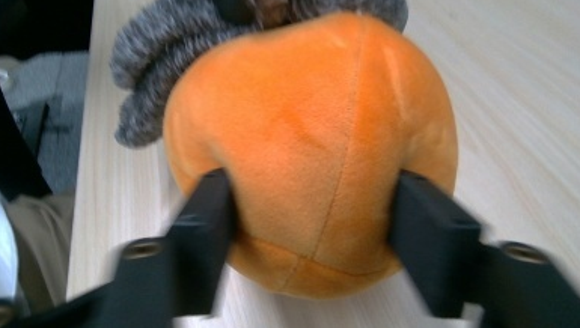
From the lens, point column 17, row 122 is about 118 centimeters away.
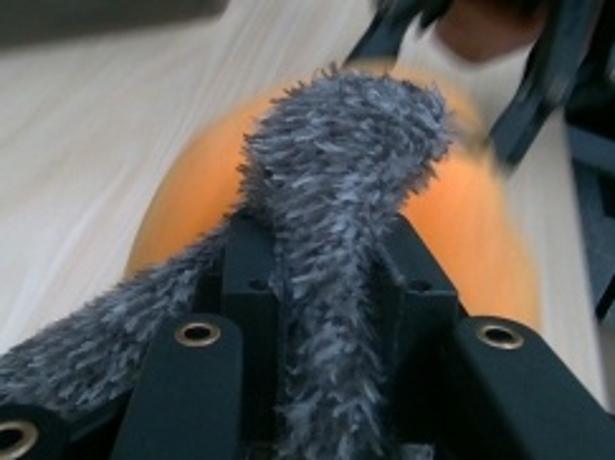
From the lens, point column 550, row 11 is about 20 centimeters away.
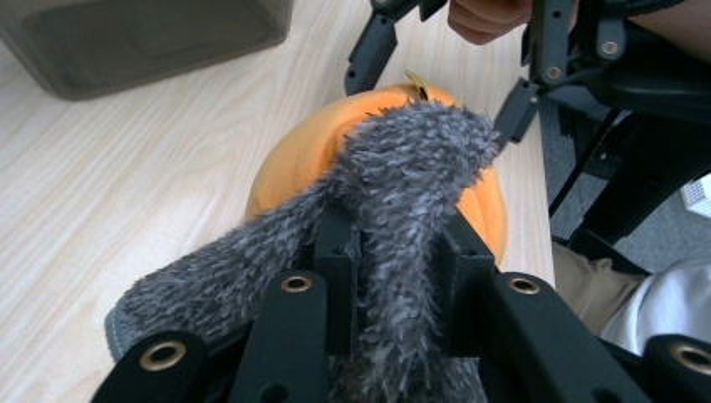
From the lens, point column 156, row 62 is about 27 centimeters away.
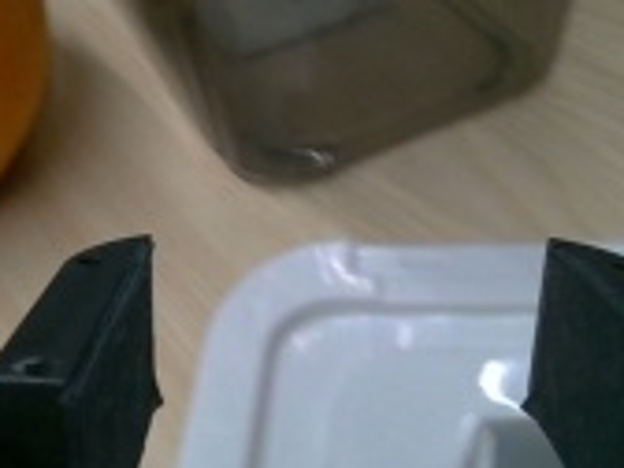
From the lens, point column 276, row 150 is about 25 centimeters away.
